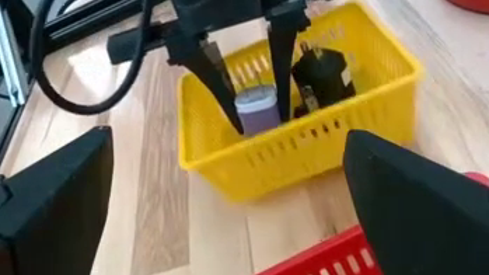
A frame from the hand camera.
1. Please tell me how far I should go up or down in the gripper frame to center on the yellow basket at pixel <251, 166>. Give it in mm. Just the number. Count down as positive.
103
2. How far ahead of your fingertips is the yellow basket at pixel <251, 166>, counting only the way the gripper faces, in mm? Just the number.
153
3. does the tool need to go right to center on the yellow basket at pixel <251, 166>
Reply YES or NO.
YES.
